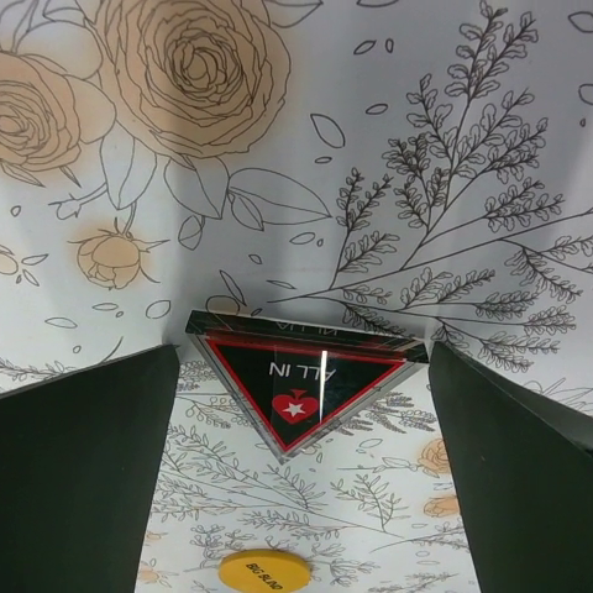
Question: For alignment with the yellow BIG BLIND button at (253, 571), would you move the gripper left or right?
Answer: left

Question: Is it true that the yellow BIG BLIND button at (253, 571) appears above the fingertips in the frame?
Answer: no

